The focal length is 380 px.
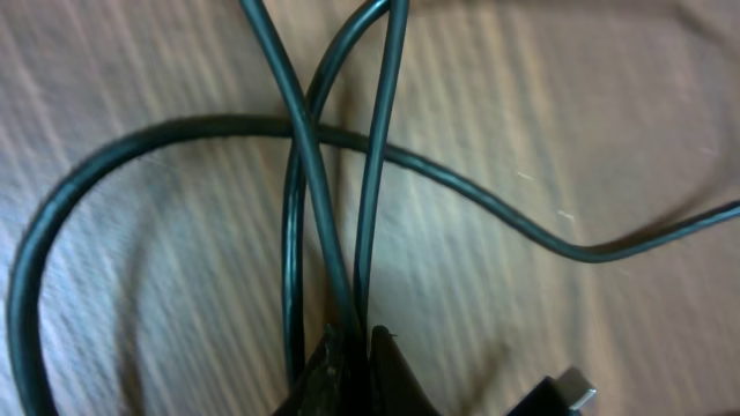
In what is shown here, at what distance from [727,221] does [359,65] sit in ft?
0.449

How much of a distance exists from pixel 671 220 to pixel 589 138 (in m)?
0.043

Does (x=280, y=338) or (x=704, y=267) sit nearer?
(x=280, y=338)

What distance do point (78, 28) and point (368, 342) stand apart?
10.3 cm

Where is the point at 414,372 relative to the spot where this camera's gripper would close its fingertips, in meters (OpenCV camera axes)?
(0.014, 0.013, 0.013)

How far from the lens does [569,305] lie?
117 mm

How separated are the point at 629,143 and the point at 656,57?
2.9cm

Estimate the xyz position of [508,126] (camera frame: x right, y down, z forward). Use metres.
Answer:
(0.041, -0.023, 0.109)

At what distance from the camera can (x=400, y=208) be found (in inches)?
4.07

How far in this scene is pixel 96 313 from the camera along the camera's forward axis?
3.50 inches

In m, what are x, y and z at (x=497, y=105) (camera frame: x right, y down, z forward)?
(0.038, -0.029, 0.107)

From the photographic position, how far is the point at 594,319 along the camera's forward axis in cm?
11.9

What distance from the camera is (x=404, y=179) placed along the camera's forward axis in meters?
0.103

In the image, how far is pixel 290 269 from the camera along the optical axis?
3.70 inches

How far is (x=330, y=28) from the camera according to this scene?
9.6 cm

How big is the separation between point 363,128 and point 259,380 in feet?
0.236

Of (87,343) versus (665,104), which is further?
(665,104)

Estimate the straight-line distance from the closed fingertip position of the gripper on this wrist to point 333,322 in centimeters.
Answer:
1.1

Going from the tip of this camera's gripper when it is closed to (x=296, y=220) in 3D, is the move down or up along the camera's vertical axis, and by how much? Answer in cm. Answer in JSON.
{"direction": "up", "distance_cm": 3.1}

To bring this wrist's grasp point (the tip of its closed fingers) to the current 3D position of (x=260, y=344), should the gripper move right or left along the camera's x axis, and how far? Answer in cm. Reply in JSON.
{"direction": "left", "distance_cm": 2.8}

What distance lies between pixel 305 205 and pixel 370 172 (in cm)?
1.9

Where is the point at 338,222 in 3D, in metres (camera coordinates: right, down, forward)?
(-0.008, 0.004, 0.100)

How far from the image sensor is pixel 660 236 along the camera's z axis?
0.122 meters

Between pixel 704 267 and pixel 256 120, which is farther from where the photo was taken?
pixel 704 267

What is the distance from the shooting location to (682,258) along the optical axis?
0.125 metres
